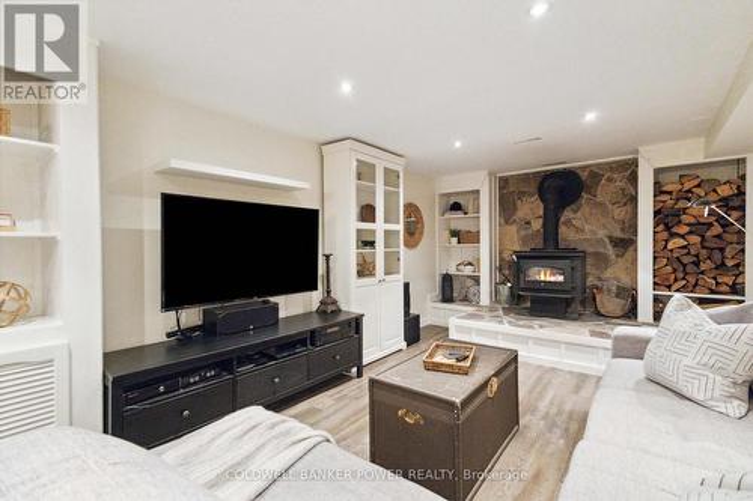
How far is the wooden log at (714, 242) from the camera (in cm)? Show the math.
Edge pixels: (702, 242), (729, 243)
Physical span ≈ 27.5 cm
Span in the image = √((729 − 702)² + (243 − 242)²) = 27 px
Focal length ≈ 340 px
Depth = focal length × physical span ÷ span in the image = 340 × 27.5 ÷ 27 = 346.3 cm
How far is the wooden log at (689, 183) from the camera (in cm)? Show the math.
Edge pixels: (680, 181), (701, 181)
Physical span ≈ 21.5 cm
Span in the image = 701 − 680 = 21 px
Depth = focal length × physical span ÷ span in the image = 340 × 21.5 ÷ 21 = 348.1 cm
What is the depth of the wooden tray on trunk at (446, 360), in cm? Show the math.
Edge pixels: (424, 354), (473, 360)
Physical span ≈ 27.9 cm
Span in the image = √((473 − 424)² + (360 − 354)²) = 49 px
Depth = focal length × physical span ÷ span in the image = 340 × 27.9 ÷ 49 = 193.6 cm
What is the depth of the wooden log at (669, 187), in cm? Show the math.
Edge pixels: (661, 187), (681, 187)
Physical span ≈ 22.0 cm
Span in the image = 681 − 661 = 20 px
Depth = focal length × physical span ÷ span in the image = 340 × 22.0 ÷ 20 = 374.0 cm
